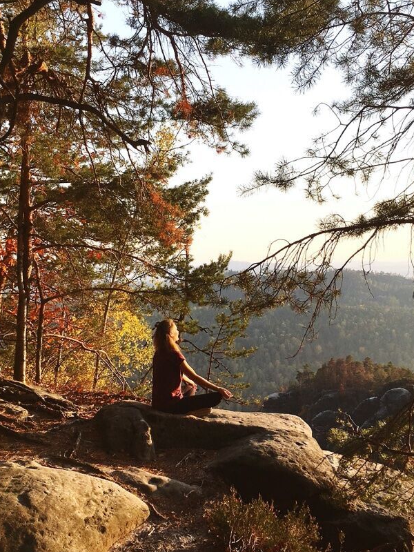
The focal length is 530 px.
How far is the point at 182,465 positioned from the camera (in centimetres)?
624

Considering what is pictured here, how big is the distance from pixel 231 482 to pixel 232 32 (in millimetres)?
4689

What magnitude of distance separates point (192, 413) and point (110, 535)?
2719mm

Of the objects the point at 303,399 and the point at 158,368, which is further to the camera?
the point at 303,399

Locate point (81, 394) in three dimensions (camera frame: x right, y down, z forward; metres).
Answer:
(-2.08, 1.98, 9.02)

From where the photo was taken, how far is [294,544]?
4.35 metres

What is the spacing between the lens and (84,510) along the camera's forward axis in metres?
4.31

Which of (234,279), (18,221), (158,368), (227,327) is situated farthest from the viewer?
(227,327)

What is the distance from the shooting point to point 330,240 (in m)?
4.51

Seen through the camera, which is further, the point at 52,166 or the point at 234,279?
the point at 52,166

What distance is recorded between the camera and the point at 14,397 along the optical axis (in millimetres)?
6746

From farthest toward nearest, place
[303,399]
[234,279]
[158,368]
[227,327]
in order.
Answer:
[303,399] > [227,327] > [158,368] > [234,279]

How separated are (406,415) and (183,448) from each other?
3053mm

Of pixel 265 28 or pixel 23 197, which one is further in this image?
pixel 23 197

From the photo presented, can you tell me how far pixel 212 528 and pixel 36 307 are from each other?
1099 cm

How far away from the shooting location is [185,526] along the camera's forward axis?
4895mm

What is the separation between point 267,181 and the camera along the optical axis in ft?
16.2

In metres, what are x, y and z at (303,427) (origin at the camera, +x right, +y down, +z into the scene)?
(1.37, 2.16, 7.44)

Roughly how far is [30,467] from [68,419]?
7.21 feet

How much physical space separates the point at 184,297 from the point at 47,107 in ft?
15.3

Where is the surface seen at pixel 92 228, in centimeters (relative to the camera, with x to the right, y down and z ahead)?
(-258, -106, 1236)

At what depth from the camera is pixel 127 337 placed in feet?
74.8

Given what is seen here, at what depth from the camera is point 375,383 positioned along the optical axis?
166ft
